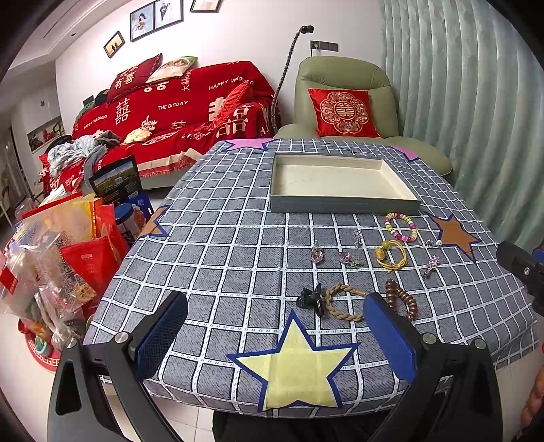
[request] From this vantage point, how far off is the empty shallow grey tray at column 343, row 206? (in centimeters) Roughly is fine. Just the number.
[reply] 34
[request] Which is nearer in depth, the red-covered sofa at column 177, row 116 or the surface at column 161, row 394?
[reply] surface at column 161, row 394
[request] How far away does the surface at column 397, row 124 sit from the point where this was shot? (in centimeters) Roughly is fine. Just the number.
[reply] 124
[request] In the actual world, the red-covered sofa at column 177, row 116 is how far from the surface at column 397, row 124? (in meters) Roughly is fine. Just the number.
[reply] 1.80
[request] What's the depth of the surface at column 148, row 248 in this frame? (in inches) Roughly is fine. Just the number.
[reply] 12
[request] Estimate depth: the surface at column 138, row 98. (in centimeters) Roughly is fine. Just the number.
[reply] 138
